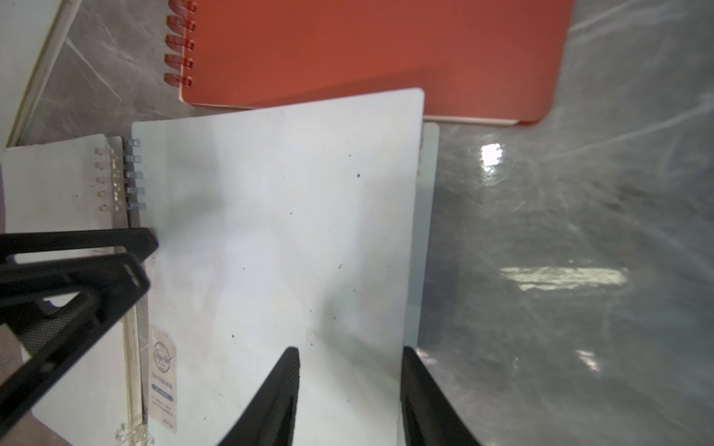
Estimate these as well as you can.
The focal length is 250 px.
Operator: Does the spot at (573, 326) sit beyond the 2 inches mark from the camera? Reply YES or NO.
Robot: YES
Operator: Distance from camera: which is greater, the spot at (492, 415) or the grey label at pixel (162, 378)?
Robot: grey label at pixel (162, 378)
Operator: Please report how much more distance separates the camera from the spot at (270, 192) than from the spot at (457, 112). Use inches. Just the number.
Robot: 0.9
